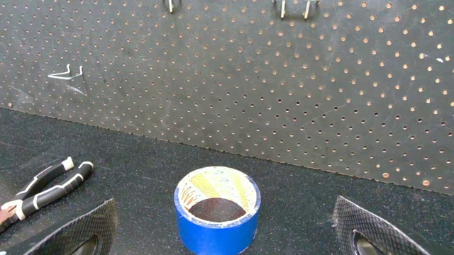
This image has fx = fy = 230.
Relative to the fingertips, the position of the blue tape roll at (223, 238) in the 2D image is lower.
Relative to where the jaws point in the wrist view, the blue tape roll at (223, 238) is 12.5 cm down.
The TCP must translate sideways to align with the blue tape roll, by 0.4 cm left.
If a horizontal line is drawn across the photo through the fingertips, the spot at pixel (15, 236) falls below it.
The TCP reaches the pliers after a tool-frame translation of 24.1 cm left, 13.5 cm down and 12.8 cm forward.
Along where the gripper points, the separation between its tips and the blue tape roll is 7.4 cm.
